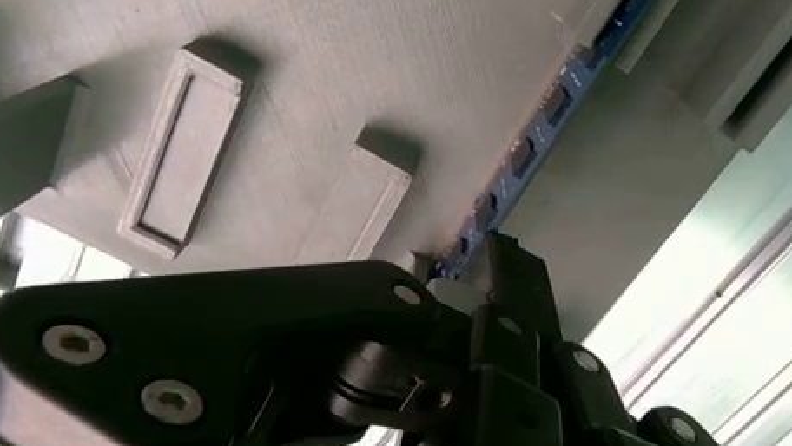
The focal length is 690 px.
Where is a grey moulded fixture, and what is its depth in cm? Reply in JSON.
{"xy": [207, 87], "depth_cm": 17.0}
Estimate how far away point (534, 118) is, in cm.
17.9
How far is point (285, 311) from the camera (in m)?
0.097
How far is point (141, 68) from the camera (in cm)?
17.9
